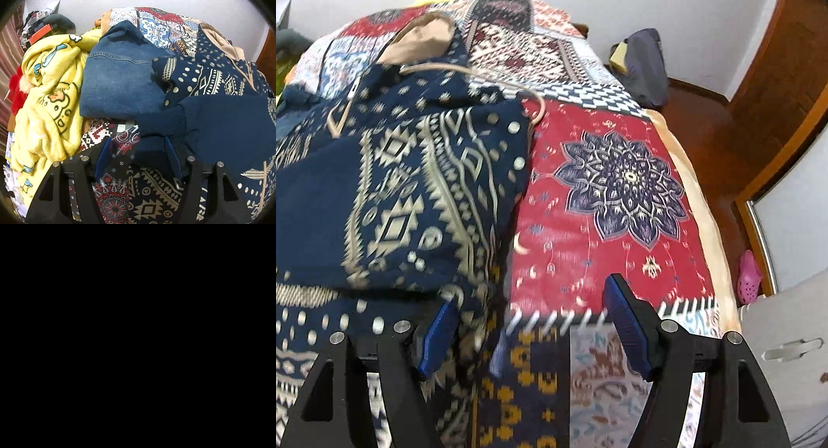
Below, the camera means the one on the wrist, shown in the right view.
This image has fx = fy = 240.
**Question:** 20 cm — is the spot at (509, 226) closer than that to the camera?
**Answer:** Yes.

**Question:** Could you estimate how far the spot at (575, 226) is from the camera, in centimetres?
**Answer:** 15.5 cm.

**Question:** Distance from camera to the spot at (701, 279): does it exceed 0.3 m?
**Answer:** No.

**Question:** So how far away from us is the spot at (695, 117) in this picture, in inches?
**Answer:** 47.1 in.

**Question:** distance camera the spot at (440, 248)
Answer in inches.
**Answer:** 4.1 in.

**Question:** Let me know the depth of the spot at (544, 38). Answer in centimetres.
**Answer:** 37.7 cm.

